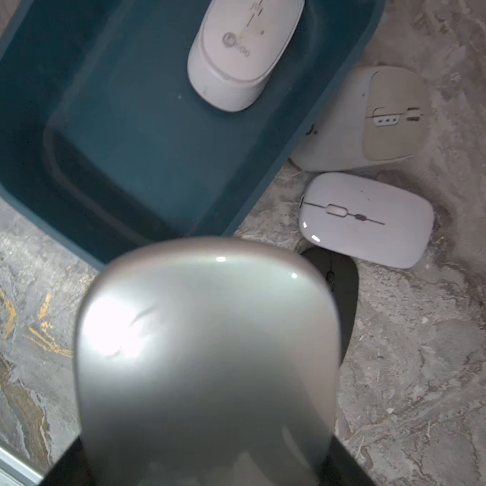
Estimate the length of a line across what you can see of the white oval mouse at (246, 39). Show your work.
Actual size ≈ 5.7 cm
Edge pixels: (203, 18), (281, 57)
Apparent size = √((281 - 203)² + (57 - 18)²) = 87 px
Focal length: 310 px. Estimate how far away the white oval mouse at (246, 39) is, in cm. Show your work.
Distance from the camera = focal length × actual size / apparent size = 310 × 5.7 / 87 = 20.3 cm
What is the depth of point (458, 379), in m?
0.292
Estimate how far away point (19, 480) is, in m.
0.281
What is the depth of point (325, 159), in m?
0.235
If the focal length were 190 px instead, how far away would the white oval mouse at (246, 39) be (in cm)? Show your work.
Distance from the camera = focal length × actual size / apparent size = 190 × 5.7 / 87 = 12.4 cm
